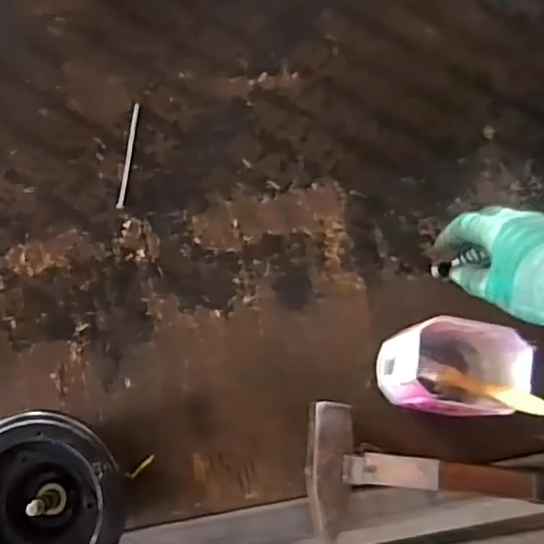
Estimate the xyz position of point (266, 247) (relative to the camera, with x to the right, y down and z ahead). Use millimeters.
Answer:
(-10, -25, 611)

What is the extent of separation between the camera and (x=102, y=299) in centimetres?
56.8

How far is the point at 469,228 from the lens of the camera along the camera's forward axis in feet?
1.84

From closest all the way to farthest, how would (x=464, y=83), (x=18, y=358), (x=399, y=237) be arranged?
(x=18, y=358)
(x=399, y=237)
(x=464, y=83)

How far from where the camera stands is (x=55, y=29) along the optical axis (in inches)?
24.69

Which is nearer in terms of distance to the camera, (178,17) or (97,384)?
(97,384)

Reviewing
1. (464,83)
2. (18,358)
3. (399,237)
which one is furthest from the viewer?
(464,83)

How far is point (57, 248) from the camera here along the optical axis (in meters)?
0.57

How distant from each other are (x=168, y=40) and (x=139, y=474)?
1.564 ft

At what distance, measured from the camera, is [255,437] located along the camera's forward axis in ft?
1.85

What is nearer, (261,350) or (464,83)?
(261,350)

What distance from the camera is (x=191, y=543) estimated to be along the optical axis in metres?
0.53

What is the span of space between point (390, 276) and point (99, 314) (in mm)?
304

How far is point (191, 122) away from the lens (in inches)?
24.98

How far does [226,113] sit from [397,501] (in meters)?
0.44

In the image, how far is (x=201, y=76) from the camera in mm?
652

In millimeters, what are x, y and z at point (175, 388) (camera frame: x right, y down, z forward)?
(-98, 116, 559)

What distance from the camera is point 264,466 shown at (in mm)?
559

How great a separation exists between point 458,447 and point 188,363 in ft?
0.90

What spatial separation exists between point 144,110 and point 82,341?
0.869ft

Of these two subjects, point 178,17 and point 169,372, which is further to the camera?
point 178,17

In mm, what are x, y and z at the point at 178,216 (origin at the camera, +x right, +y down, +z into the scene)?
(-102, -59, 602)

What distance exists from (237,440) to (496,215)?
0.32 meters
